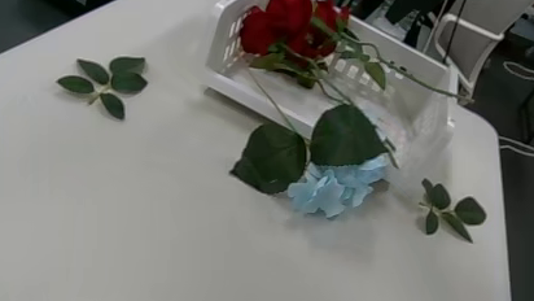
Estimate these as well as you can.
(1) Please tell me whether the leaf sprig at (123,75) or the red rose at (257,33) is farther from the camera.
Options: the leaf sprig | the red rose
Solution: the red rose
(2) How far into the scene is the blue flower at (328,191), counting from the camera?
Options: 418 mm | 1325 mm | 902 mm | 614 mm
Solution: 614 mm
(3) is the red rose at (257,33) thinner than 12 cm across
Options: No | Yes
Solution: Yes
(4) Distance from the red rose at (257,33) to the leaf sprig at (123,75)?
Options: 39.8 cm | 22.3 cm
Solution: 22.3 cm
